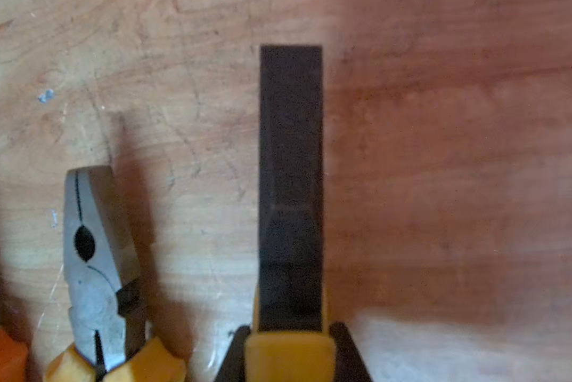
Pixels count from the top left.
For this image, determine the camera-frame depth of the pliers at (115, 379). approx. 0.114 meters
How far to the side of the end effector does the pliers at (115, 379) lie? 0.057 meters left
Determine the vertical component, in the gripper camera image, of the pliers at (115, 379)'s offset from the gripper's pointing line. 0.027 meters down
